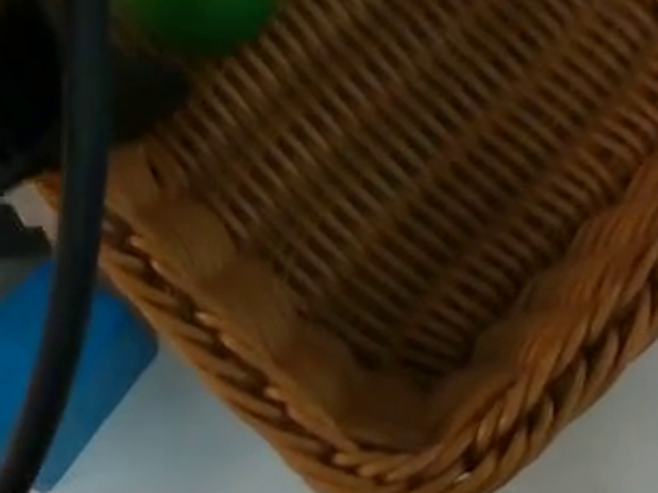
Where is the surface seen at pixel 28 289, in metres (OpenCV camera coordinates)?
(-0.071, 0.010, 0.306)

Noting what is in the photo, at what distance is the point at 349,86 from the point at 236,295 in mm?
79

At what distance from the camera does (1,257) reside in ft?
0.669

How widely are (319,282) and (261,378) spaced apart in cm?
6.1

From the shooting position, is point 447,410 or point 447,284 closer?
point 447,410

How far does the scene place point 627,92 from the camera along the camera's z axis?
14.10 inches

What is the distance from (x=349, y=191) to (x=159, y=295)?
77 mm

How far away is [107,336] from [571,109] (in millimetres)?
141

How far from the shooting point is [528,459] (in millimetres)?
282

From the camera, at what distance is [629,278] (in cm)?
29.0

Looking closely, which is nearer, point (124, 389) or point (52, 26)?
point (52, 26)

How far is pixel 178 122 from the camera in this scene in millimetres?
355

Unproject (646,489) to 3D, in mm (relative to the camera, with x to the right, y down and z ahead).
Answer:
(81, 63, 340)

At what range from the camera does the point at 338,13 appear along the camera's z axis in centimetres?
36.2

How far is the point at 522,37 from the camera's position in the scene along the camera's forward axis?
0.362 meters

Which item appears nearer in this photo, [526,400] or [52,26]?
[52,26]

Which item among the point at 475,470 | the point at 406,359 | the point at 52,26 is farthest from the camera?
the point at 406,359

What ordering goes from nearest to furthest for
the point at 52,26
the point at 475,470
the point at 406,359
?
1. the point at 52,26
2. the point at 475,470
3. the point at 406,359

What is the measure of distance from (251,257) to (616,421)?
105mm

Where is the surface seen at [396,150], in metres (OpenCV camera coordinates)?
(0.018, -0.026, 0.352)

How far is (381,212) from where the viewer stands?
34.7 centimetres

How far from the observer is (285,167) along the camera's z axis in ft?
1.149

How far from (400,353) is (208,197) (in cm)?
6.7
